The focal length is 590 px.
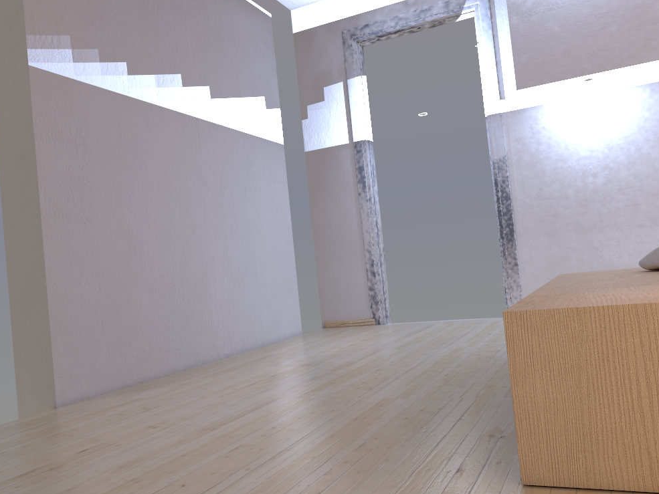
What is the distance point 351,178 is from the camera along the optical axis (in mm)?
4246

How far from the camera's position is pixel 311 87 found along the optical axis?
4.38m

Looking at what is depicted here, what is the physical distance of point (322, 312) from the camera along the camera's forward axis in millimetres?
4348

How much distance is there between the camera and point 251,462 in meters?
1.32

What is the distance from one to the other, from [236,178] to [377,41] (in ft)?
5.14

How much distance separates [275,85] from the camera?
13.4 ft

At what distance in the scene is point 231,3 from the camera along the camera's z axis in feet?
12.0

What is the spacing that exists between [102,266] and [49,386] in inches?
20.7

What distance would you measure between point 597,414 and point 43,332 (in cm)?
198

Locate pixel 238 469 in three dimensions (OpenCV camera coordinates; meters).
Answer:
(-0.20, 0.48, 1.28)

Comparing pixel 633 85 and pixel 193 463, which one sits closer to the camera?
pixel 193 463

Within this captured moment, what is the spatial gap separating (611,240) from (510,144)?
2.78ft

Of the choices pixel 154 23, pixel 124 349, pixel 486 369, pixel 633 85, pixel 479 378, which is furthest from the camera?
pixel 633 85

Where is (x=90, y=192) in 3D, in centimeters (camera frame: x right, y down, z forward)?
(-100, -23, 248)

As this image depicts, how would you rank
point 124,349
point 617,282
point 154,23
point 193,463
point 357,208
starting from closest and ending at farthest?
point 193,463 → point 617,282 → point 124,349 → point 154,23 → point 357,208

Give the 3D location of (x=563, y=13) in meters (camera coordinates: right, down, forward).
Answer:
(1.35, -1.35, 3.44)

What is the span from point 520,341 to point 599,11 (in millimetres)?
3012

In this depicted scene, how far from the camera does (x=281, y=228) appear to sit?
3938mm

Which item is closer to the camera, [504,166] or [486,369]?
[486,369]

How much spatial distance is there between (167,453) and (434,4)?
137 inches

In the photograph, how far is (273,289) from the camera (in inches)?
148

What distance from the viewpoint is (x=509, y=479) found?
3.52 ft

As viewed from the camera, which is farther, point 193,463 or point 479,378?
point 479,378
